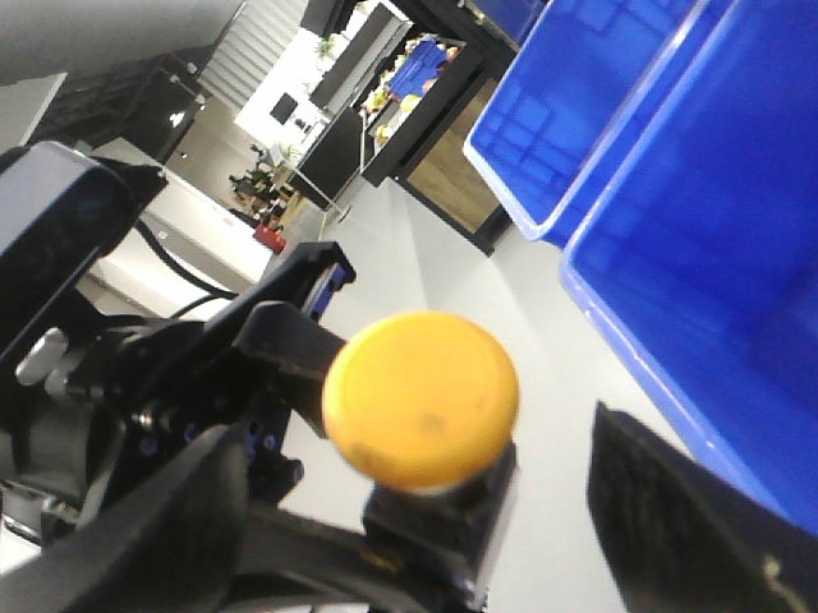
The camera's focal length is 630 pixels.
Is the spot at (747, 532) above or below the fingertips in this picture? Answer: Below.
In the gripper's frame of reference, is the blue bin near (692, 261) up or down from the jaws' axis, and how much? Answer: Down 2.6 inches.
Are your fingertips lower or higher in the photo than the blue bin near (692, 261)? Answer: Lower.
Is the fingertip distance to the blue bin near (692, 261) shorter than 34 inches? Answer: Yes.
